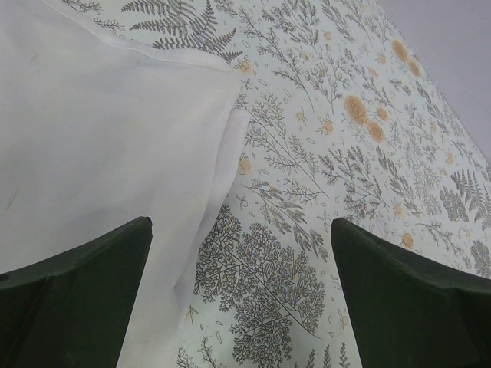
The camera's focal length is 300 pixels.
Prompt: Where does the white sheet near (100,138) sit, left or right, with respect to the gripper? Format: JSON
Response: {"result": "left"}

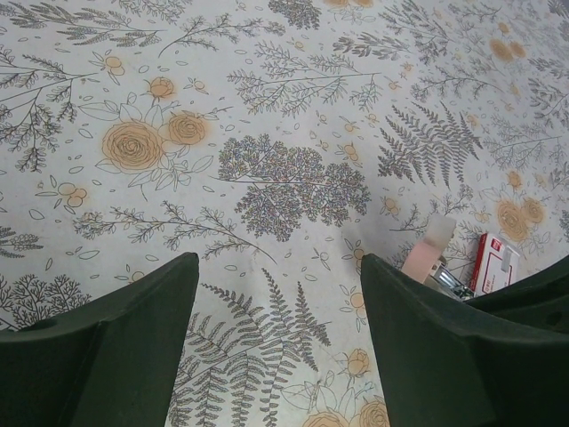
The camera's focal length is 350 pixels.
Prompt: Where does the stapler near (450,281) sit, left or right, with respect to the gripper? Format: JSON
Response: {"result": "right"}

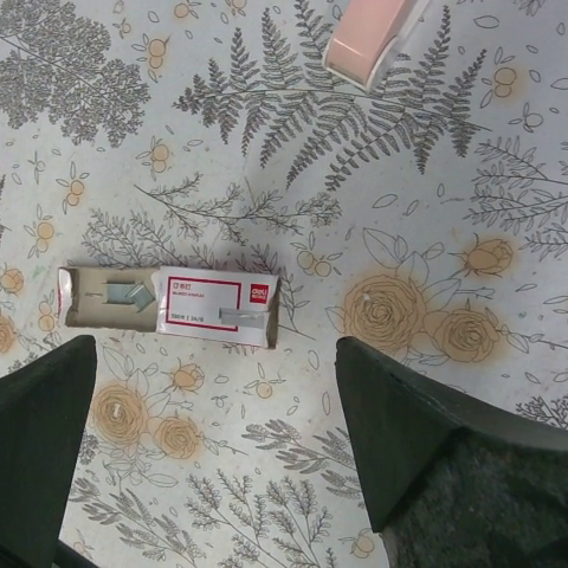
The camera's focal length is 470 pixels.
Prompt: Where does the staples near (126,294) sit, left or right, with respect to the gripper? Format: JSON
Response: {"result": "left"}

